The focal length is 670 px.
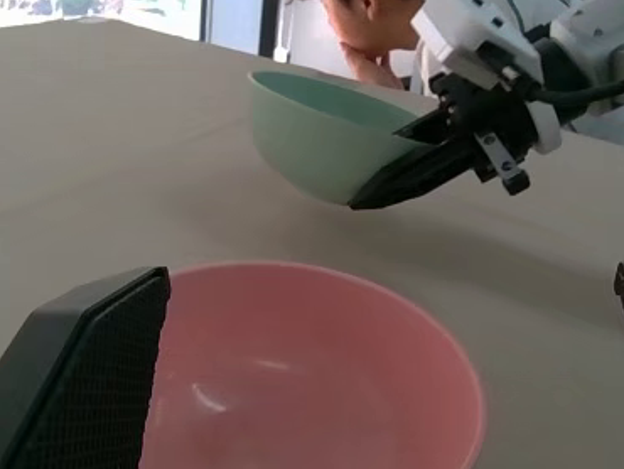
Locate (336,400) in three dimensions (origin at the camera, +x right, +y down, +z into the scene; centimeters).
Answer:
(1.0, 6.7, 26.7)

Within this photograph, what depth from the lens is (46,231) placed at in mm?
397

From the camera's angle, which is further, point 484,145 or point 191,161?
point 191,161

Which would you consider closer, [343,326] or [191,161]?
[343,326]

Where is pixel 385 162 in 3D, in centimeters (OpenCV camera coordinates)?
(4.4, -4.3, 39.9)

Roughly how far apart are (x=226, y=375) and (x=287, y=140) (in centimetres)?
18.9

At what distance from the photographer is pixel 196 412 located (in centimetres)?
25.9

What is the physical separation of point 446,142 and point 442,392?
17.8cm

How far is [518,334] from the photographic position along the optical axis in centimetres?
34.0

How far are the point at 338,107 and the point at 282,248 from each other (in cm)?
17.5

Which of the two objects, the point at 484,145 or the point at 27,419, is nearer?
the point at 27,419

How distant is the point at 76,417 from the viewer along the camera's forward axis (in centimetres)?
7.0

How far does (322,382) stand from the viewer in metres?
0.273

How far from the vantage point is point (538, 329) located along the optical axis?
1.131 ft

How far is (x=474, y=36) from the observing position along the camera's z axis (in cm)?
32.6

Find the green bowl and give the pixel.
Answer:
[329, 132]

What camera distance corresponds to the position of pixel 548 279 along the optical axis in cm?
39.4

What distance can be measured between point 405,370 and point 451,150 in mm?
159
